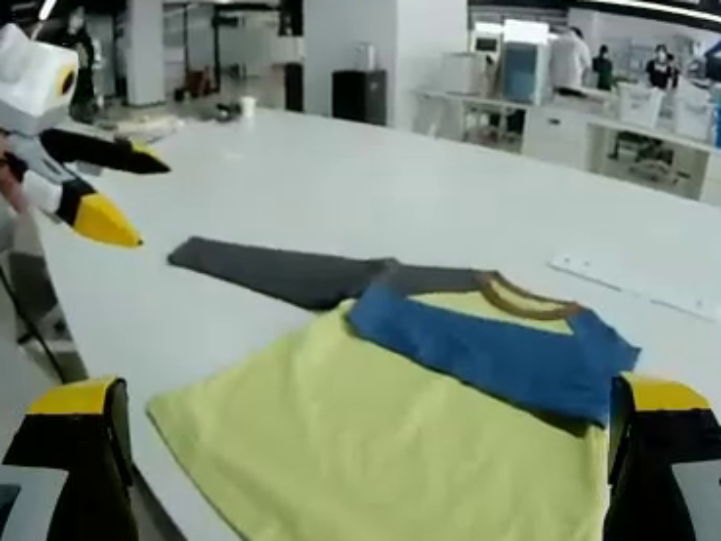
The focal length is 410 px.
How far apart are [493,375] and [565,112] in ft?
7.470

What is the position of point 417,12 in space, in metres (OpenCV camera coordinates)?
(0.433, -1.943, 2.682)

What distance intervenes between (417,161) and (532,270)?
580 mm

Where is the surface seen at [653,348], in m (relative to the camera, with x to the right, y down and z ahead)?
(0.345, 0.109, 0.399)

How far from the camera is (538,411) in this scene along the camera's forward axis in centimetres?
34.4

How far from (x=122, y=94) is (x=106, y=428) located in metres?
7.500

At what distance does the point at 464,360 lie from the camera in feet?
1.349

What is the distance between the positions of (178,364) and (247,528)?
205 mm

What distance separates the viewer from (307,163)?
1.037 meters

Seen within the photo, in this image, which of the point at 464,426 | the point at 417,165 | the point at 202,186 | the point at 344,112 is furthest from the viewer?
the point at 344,112

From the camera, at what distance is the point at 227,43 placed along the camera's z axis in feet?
19.871

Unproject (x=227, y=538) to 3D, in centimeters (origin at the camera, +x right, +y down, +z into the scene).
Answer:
(-9.4, 19.8, 24.3)

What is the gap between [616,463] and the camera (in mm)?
85

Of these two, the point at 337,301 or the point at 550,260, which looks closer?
the point at 337,301

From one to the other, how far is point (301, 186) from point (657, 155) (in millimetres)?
4784

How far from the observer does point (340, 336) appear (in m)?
0.448

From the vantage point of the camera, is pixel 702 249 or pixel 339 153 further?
pixel 339 153

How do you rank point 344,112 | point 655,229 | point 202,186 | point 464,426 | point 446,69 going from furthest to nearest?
1. point 344,112
2. point 446,69
3. point 202,186
4. point 655,229
5. point 464,426

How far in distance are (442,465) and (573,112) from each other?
239.6 centimetres

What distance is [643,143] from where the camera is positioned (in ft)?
12.792

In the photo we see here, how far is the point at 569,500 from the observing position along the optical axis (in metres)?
0.255

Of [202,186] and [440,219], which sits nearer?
[440,219]

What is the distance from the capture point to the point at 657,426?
3.10 inches
